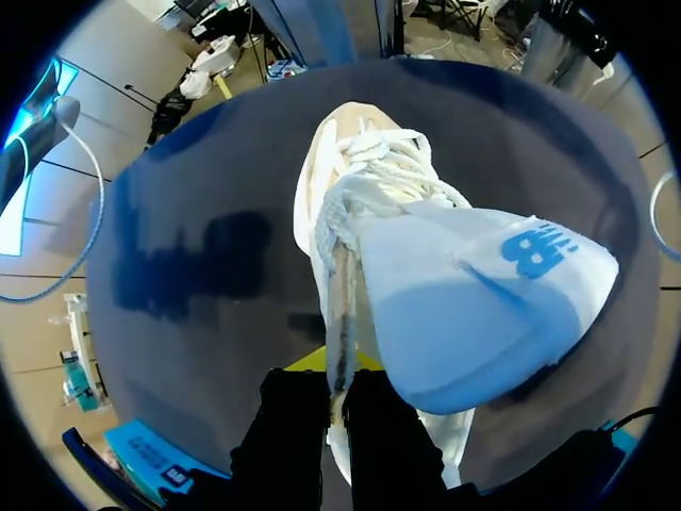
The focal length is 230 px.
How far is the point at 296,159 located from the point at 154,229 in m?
0.261

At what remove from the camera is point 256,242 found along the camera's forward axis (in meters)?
0.225

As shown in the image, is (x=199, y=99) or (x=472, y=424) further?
(x=199, y=99)

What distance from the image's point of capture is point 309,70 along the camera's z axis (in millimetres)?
229

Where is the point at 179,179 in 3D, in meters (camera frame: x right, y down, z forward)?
(-0.241, -0.124, 0.263)

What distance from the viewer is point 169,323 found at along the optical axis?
0.831 feet

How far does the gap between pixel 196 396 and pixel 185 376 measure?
34 mm

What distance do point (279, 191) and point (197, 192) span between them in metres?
0.132

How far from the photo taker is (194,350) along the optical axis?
240mm

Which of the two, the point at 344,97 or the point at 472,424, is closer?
the point at 472,424

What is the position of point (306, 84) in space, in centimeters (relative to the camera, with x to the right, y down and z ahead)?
(-4.1, -23.1, 22.7)

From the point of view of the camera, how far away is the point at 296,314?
0.697ft

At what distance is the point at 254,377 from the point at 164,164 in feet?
1.211

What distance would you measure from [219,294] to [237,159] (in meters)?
0.165

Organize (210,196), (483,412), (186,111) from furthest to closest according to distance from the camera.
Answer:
(186,111) → (210,196) → (483,412)

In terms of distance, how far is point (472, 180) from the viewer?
18.4 centimetres

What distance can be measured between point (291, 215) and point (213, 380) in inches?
9.22

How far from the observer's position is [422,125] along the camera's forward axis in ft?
0.644

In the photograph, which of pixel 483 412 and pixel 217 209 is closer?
pixel 483 412

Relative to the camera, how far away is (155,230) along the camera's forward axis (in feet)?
0.884

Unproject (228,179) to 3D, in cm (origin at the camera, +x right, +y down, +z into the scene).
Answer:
(-13.5, -10.0, 24.0)

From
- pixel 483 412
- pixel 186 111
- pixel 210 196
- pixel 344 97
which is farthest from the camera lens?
pixel 186 111

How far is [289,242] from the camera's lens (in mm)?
218
